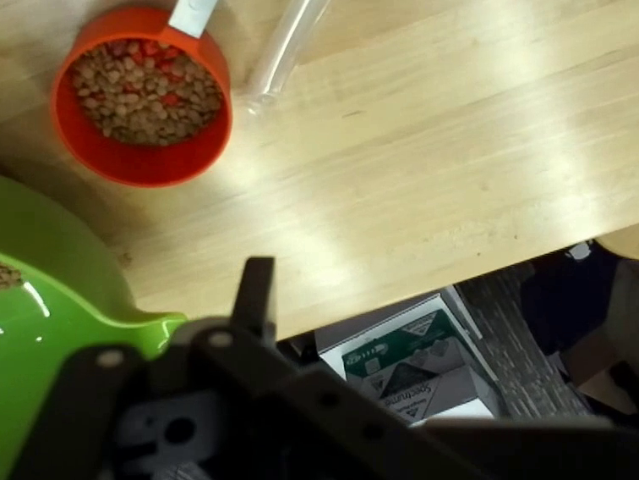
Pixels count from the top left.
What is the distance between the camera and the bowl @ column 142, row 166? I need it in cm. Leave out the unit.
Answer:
28.9
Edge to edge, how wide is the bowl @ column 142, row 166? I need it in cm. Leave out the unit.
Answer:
7.6
